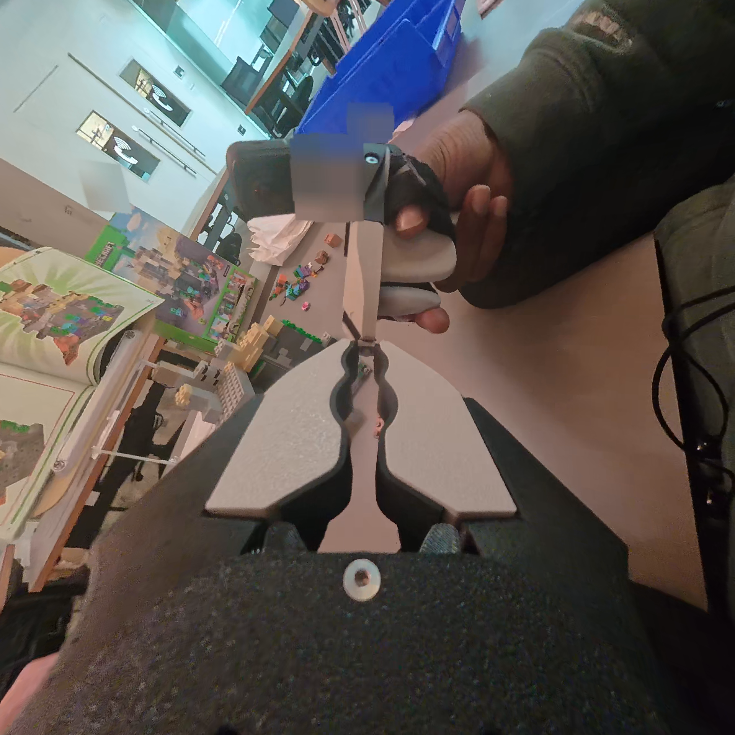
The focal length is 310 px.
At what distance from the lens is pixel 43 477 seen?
38.7cm

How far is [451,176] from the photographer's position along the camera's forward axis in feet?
0.615

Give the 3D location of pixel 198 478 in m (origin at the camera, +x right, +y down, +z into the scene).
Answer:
(-0.038, 0.025, 0.069)

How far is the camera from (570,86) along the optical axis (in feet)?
0.596

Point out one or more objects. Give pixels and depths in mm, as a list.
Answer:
- bench [557, 378]: 202 mm

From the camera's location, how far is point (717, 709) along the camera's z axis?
106mm

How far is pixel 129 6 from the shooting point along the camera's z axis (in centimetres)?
420.5

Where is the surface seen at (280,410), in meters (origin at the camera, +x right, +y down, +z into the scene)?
(-0.025, 0.012, 0.088)

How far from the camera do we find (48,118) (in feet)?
11.744

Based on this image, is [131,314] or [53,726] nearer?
[53,726]

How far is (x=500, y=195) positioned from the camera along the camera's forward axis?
0.189 meters

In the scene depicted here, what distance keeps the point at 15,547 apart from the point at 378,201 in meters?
2.699

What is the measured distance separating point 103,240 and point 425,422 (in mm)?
696

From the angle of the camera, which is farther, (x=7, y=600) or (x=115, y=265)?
(x=7, y=600)

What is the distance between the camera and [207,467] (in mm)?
71

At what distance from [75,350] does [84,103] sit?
18.594 ft

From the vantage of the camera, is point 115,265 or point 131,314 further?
point 115,265

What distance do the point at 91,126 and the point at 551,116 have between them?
588.2cm
